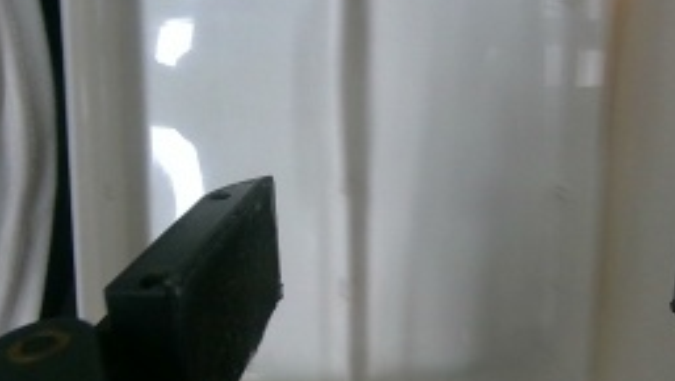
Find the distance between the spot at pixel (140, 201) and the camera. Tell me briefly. The spot at pixel (140, 201) lies at roughly 214 millimetres from the camera.
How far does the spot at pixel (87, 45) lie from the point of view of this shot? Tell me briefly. From the lens, the spot at pixel (87, 45) is about 207 millimetres away.
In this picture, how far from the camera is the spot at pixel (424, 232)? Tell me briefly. The range from the camera to the spot at pixel (424, 232) is 215 millimetres.
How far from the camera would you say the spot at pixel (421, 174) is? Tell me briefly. The spot at pixel (421, 174) lies at roughly 212 millimetres from the camera.
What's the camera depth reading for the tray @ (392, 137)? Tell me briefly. The tray @ (392, 137) has a depth from the camera of 210 millimetres.
